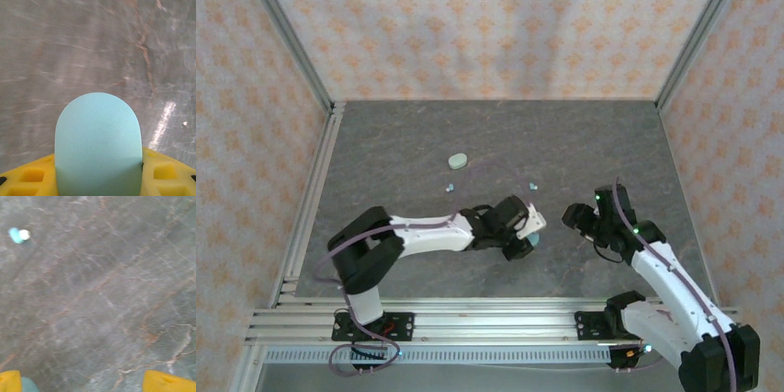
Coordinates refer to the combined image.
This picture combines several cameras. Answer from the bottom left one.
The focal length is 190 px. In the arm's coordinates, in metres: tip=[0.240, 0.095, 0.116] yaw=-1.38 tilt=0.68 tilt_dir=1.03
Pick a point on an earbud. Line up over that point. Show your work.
Earbud: at (18, 235)
Spot straight below the gripper: (137, 341)
Offset right in the picture ≈ -0.142 m
Offset up in the picture ≈ 0.122 m
Picture right, in the arm's axes = (cos(yaw), sin(yaw)) = (cos(-1.38), sin(-1.38)) = (0.190, -0.982)
Picture up, in the arm's axes = (-sin(yaw), cos(yaw)) = (0.982, 0.190)
Move = offset right × picture right + offset up × picture up = -0.142 × (0.190, -0.982) + 0.122 × (0.982, 0.190) = (0.093, 0.163) m
Target = tip + move = (0.240, 0.095) + (0.093, 0.163) = (0.333, 0.258) m
Length of the move = √(0.093² + 0.163²) = 0.188 m
Lined up to begin with (within 0.02 m)? 0.188 ≥ 0.02, so no
